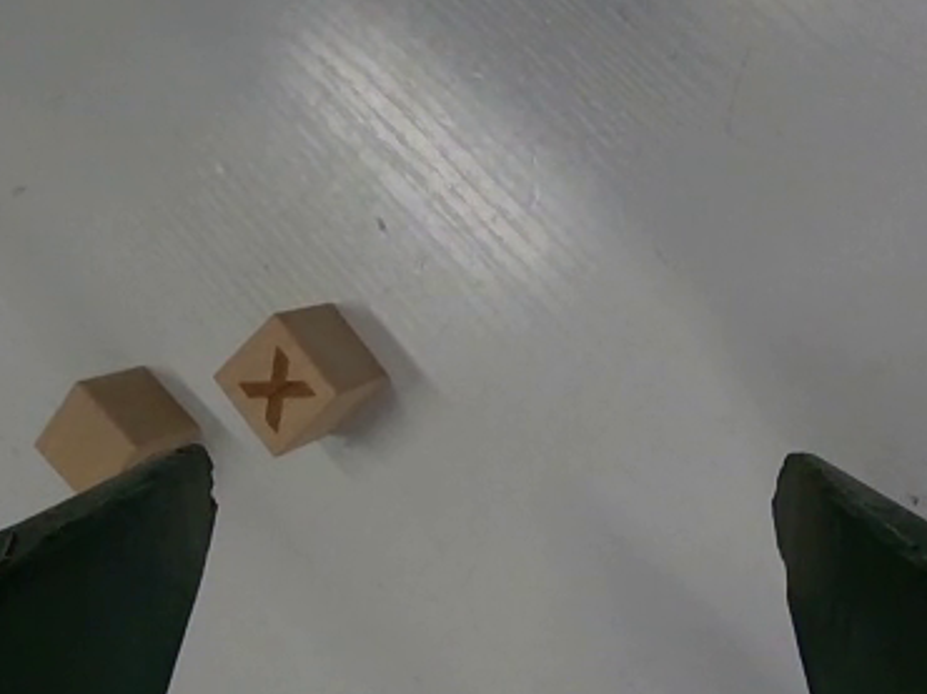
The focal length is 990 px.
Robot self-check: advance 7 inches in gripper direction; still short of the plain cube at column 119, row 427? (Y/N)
N
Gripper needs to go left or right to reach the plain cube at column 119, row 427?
Left
